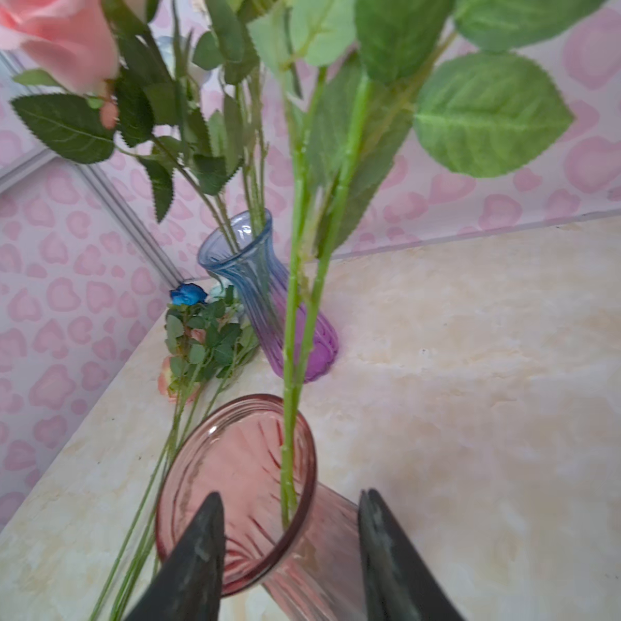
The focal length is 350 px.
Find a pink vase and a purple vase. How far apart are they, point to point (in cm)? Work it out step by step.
Pink vase: at (304, 559), depth: about 20.0 cm
Purple vase: at (252, 268), depth: about 39.1 cm
Offset across the image: about 18.6 cm
Depth offset = 39.1 - 20.0 = 19.1 cm
Distance = sqrt(offset across the image^2 + depth offset^2) = sqrt(18.6^2 + 19.1^2) = 26.7 cm
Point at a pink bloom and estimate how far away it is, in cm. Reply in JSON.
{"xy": [59, 31], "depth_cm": 15.5}
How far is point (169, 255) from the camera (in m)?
0.942
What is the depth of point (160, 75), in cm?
22.6
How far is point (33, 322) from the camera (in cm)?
71.7
